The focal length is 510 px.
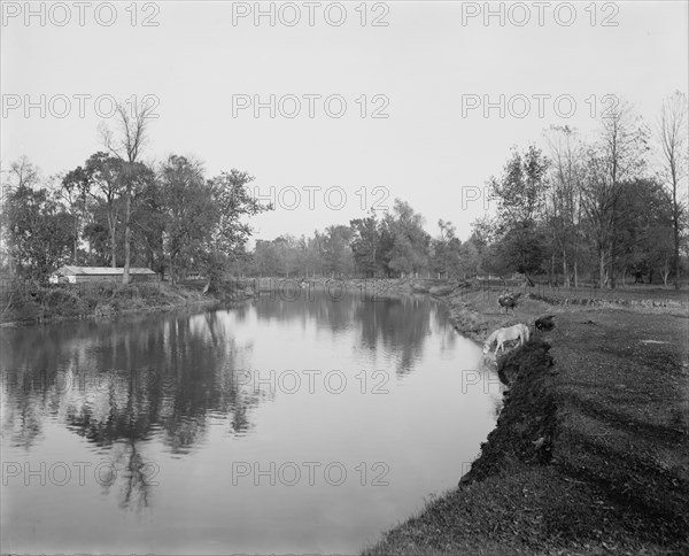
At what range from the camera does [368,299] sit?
69562 millimetres

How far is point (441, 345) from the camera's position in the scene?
2738cm

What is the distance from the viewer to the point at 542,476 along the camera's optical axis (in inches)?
300

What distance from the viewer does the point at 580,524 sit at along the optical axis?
6191mm

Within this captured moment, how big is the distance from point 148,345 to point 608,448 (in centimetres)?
2319

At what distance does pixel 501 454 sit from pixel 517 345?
1228 centimetres

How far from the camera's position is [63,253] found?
6044cm

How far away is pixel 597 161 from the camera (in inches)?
1569

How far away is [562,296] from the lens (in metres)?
31.6

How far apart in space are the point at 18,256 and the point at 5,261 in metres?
2.89

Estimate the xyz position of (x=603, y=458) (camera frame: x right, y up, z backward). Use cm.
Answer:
(396, -276, -781)

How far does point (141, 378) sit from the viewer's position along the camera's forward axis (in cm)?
1858

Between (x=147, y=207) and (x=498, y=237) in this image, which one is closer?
(x=498, y=237)

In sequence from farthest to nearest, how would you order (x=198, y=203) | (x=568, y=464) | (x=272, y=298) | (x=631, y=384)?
(x=272, y=298) → (x=198, y=203) → (x=631, y=384) → (x=568, y=464)

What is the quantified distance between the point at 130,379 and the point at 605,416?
606 inches

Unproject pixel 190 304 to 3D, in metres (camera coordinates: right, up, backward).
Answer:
(-16.02, -2.80, -53.03)

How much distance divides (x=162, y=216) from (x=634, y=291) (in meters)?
47.2

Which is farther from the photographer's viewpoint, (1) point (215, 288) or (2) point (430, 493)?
(1) point (215, 288)

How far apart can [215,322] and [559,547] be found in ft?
115

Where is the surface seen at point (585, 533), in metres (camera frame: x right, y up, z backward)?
(2.83, -3.00, -6.00)

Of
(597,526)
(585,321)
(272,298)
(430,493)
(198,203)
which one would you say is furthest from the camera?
(272,298)

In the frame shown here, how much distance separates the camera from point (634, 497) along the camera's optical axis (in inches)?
263

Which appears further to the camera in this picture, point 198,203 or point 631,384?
point 198,203
